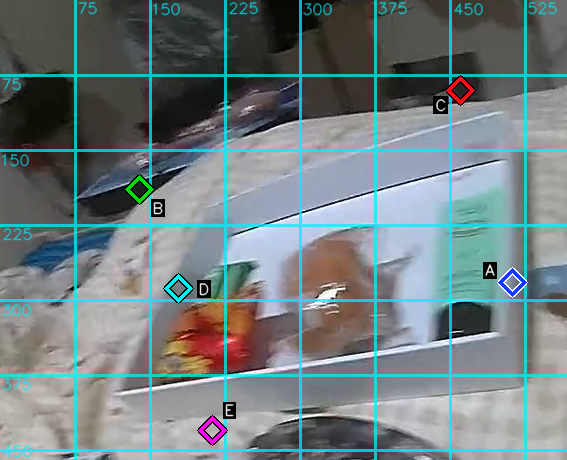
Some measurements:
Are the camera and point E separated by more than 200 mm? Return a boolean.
true
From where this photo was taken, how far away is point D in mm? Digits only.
427
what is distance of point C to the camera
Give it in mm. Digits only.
1663
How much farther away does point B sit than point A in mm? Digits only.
893
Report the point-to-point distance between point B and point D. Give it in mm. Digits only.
750
